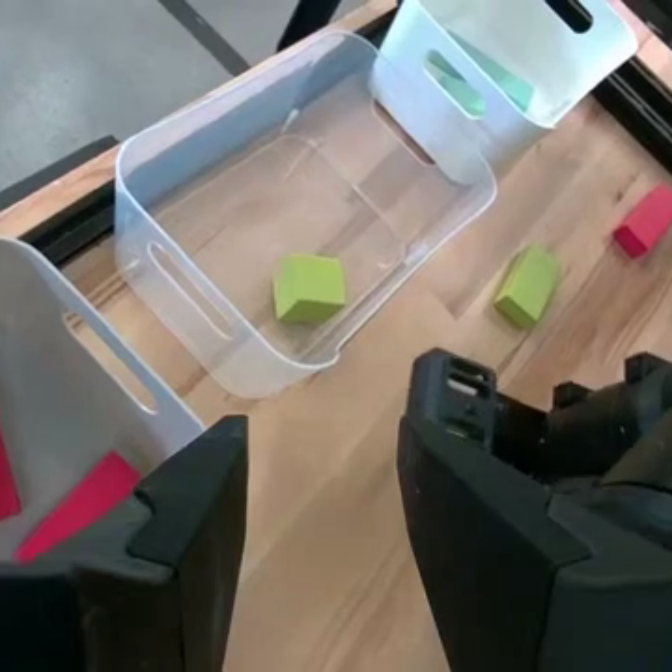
Q: From fingertips to the yellow-green block, what's the distance? Answer in a sentence.
A: The yellow-green block is 22.8cm away.
